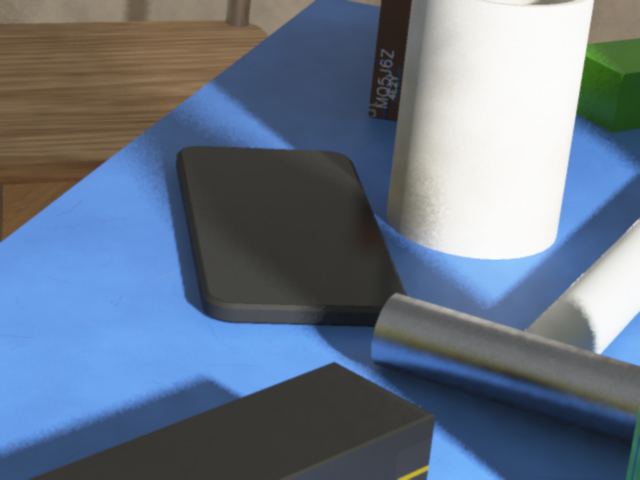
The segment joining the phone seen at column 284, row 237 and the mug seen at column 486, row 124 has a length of 91 millimeters.
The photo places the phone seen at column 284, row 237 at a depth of 774 millimeters.
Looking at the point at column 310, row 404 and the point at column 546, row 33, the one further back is the point at column 546, row 33.
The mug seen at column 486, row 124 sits 772 millimeters from the camera.
